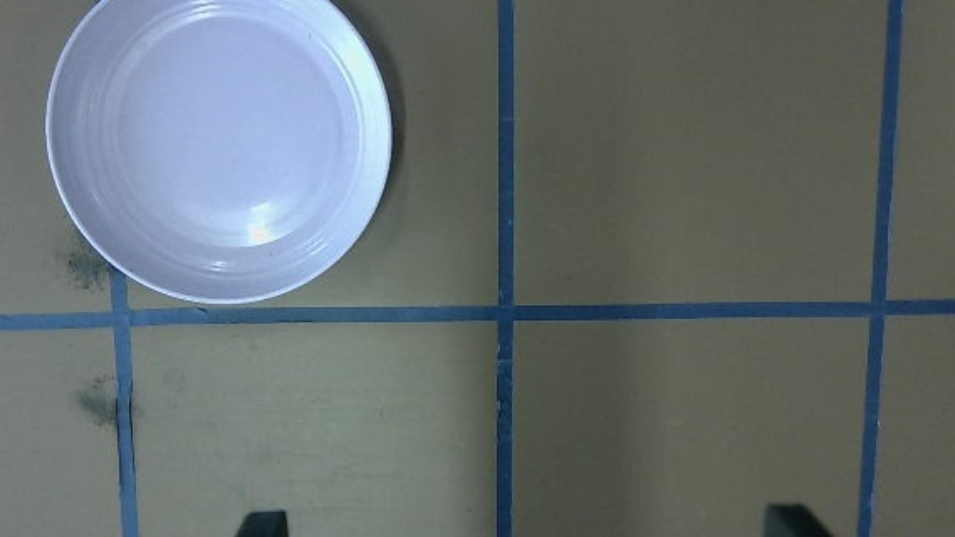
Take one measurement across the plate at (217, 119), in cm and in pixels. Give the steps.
True size: about 19.8 cm
Edge pixels: (46, 130), (390, 130)
Size in pixels = 390 - 46 = 344 px
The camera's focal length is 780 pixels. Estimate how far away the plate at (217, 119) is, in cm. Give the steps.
Depth = focal length * true size / size in pixels = 780 * 19.8 / 344 = 44.9 cm
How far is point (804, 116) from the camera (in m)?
0.484
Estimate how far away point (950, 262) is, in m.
0.497
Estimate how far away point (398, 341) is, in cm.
49.1
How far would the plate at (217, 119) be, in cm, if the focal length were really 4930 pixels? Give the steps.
Depth = focal length * true size / size in pixels = 4930 * 19.8 / 344 = 283.8 cm
